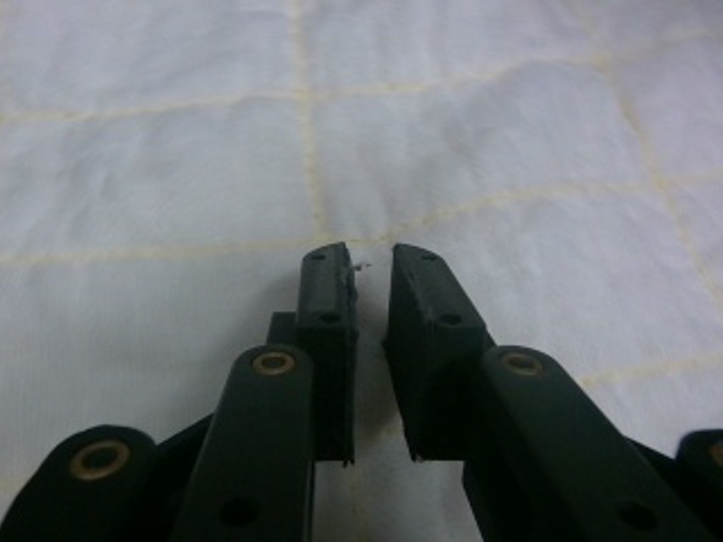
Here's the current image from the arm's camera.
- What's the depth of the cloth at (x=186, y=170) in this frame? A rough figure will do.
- I'd say 13 cm.
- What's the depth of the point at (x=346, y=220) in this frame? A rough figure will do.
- I'd say 13 cm.
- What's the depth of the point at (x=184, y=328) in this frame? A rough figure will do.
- I'd say 11 cm.
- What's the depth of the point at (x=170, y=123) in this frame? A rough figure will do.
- I'd say 13 cm.
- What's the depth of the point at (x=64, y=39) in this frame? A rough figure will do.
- I'd say 14 cm.
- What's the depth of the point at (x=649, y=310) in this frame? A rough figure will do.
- I'd say 13 cm.
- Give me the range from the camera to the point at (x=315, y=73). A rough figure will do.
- That's 15 cm.
